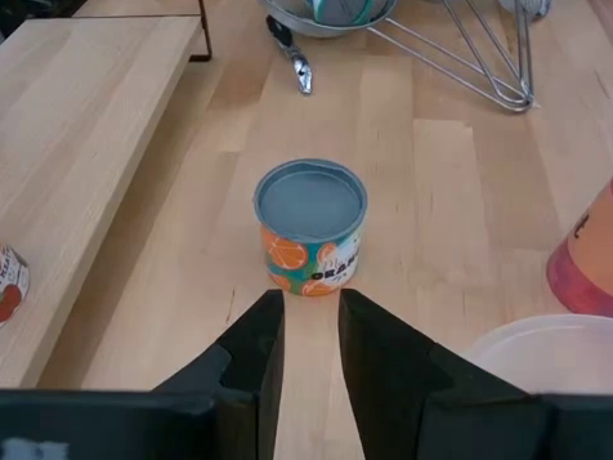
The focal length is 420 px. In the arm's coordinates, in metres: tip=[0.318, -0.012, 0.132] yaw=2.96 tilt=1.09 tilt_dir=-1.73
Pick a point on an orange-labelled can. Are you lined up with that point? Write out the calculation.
Orange-labelled can: at (311, 241)
Spot straight below the gripper: (302, 453)
Offset right in the picture ≈ 0.008 m
Offset up in the picture ≈ 0.086 m
Picture right, in the arm's axes = (cos(yaw), sin(yaw)) = (cos(2.96), sin(2.96)) = (-0.984, 0.181)
Picture up, in the arm's axes = (-sin(yaw), cos(yaw)) = (-0.181, -0.984)
Move = offset right × picture right + offset up × picture up = 0.008 × (-0.984, 0.181) + 0.086 × (-0.181, -0.984) = (-0.023, -0.083) m
Target = tip + move = (0.318, -0.012) + (-0.023, -0.083) = (0.295, -0.095) m
Length of the move = √((-0.023)² + (-0.083)²) = 0.086 m
Lined up (within 0.02 m)? 0.086 ≥ 0.02, so no
